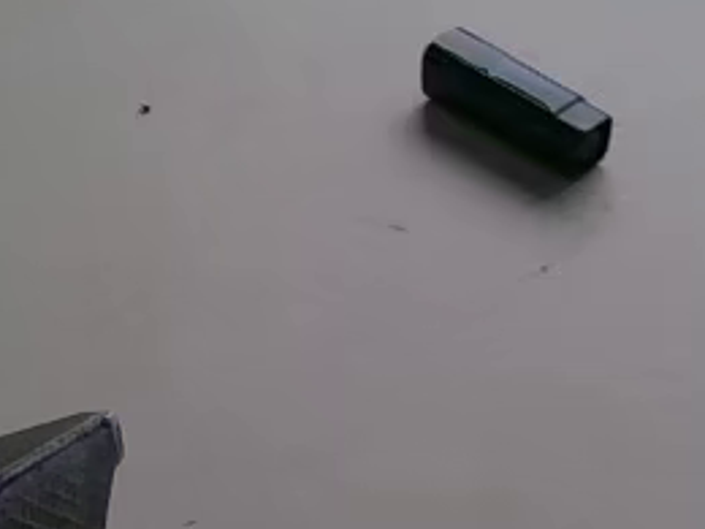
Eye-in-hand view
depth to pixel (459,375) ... 144 mm
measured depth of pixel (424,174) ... 174 mm
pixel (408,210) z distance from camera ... 169 mm
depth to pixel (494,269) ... 159 mm
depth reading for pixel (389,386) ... 143 mm
